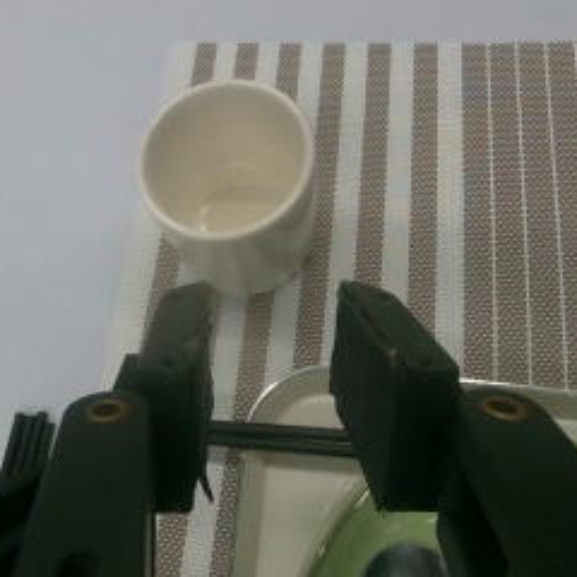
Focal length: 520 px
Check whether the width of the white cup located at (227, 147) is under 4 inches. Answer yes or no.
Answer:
Yes.
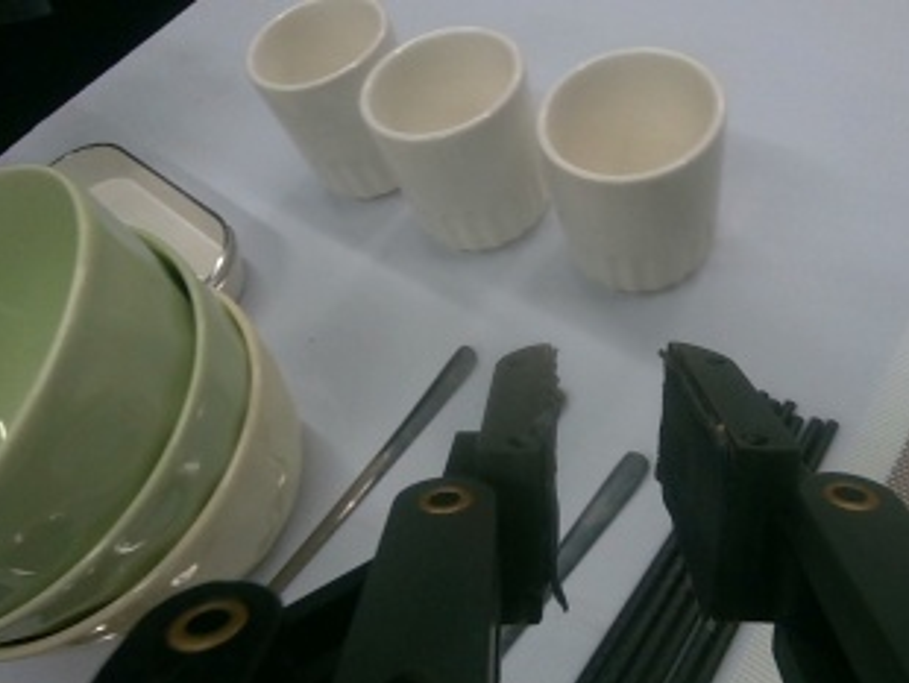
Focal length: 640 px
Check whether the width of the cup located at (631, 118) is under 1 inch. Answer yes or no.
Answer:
No.
